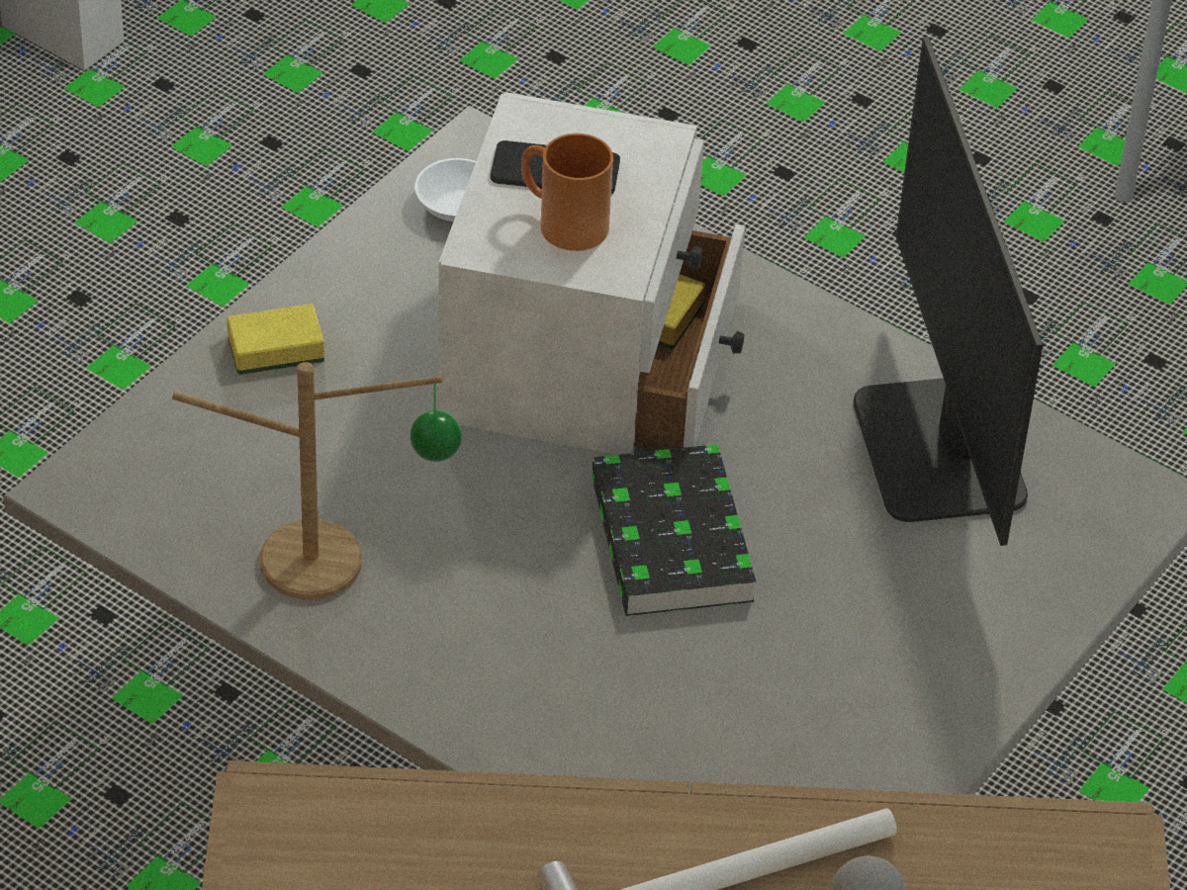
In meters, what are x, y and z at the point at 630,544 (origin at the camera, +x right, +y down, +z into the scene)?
(0.042, 0.113, 4.072)

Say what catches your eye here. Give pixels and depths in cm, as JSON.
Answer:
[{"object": "ball", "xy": [435, 435], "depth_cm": 386.2}, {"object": "mug", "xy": [573, 190], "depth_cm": 401.6}]

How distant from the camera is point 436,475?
418.3 centimetres

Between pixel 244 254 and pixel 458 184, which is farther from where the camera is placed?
pixel 244 254

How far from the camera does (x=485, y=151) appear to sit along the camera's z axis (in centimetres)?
419.5

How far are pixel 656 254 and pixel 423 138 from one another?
1529 millimetres

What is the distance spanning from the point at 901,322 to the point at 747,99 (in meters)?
0.542

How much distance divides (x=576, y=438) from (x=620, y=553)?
0.676 ft

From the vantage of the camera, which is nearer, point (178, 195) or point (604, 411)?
point (604, 411)

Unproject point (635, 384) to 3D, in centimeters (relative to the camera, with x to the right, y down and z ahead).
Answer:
(4.9, -7.0, 412.6)

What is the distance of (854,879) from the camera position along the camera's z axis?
3.090 meters

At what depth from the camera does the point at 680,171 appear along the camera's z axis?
13.726 ft

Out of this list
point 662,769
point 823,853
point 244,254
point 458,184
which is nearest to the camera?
point 823,853

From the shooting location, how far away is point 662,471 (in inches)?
163.52

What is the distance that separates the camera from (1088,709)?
4.805 metres

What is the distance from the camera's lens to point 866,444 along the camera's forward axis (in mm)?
4240

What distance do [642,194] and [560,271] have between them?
6.46 inches

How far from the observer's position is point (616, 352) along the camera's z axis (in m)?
4.097
